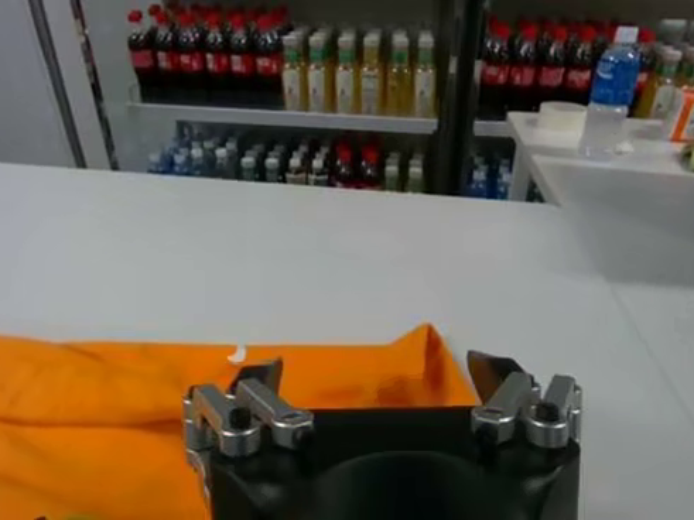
How far back from the lens is the point at (681, 143), in inches? No need to be exact.
I'd estimate 34 inches.
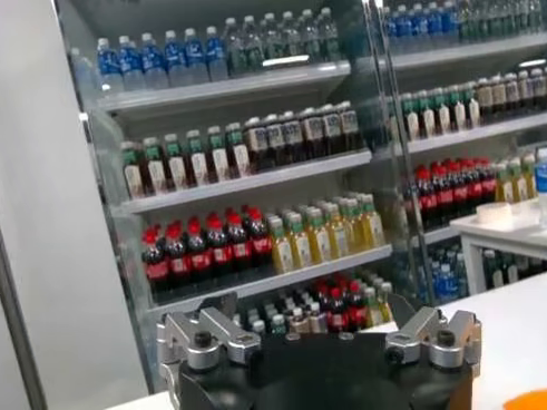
How far back from the lens is the point at (533, 117), in inches? No need to be exact.
I'd estimate 58 inches.
